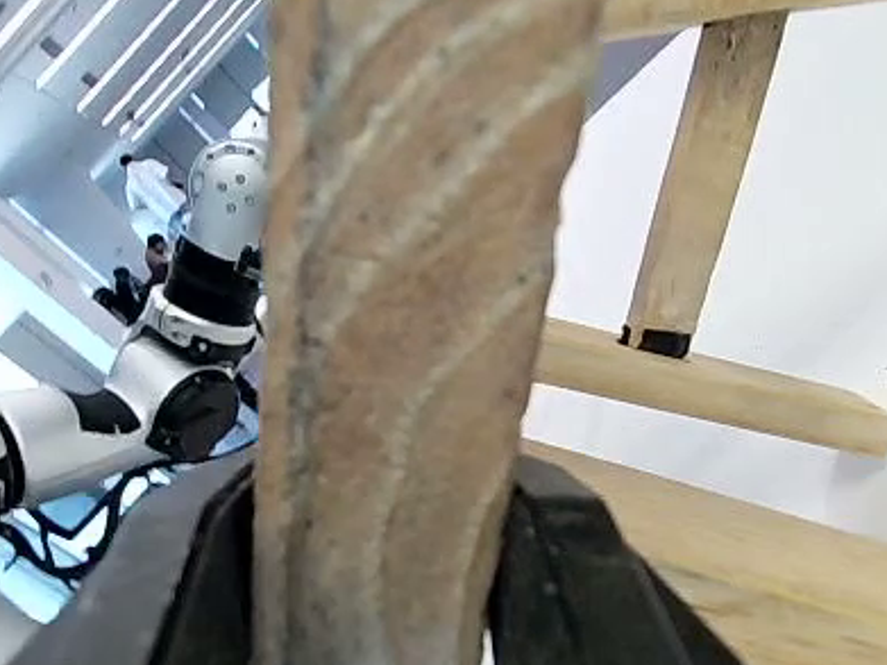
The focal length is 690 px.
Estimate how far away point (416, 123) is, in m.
0.07
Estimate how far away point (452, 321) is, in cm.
6.9
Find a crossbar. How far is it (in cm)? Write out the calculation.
Position in the image: (713, 384)
Edges: (712, 421), (725, 361)
Span in the image = sqrt((725 - 712)^2 + (421 - 361)^2) = 61 px
True span ≈ 2.1 cm
Distance from the camera = focal length * true span / span in the image = 690 * 2.1 / 61 = 23.8 cm
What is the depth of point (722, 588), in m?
0.12
